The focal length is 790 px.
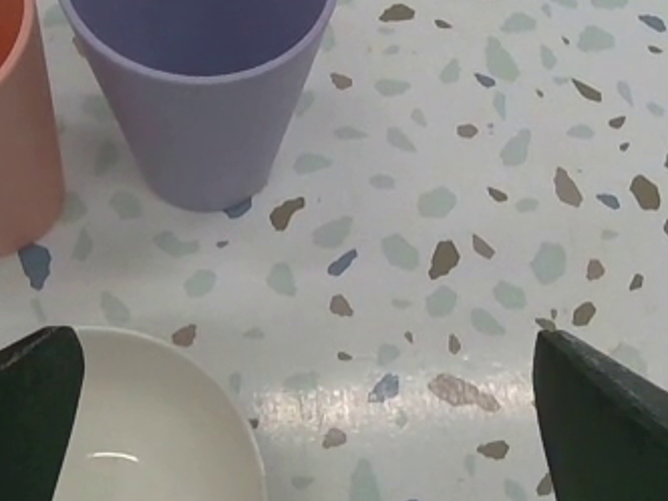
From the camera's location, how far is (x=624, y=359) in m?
0.347

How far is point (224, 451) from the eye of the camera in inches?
10.67

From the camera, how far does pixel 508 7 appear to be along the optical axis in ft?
1.338

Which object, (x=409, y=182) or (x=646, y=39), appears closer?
(x=409, y=182)

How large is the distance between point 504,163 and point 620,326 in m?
0.092

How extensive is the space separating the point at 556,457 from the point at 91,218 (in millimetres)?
255

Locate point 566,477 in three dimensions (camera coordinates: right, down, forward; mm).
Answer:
(37, 37, 127)

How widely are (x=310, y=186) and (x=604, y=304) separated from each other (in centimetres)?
14.4

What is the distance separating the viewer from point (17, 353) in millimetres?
124

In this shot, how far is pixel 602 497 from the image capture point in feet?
0.362

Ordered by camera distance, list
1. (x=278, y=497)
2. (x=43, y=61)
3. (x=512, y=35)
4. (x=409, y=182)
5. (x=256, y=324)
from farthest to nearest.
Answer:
(x=512, y=35)
(x=409, y=182)
(x=256, y=324)
(x=278, y=497)
(x=43, y=61)

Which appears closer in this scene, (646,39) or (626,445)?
(626,445)

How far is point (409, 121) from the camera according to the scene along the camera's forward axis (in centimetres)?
37.6

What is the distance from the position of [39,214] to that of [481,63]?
22.3 centimetres

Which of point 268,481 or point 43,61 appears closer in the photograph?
point 43,61

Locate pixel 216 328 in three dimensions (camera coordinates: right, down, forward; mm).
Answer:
(-49, 32, 330)

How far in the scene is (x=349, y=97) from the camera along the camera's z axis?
0.376 metres

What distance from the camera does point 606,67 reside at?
0.402 m

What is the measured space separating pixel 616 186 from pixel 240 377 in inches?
7.95

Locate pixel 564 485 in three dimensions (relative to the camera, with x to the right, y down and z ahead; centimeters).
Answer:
(3.8, 3.8, 12.8)

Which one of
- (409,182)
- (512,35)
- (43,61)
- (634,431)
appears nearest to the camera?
(634,431)

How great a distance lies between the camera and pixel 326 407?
1.062ft

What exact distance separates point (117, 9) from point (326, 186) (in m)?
0.123
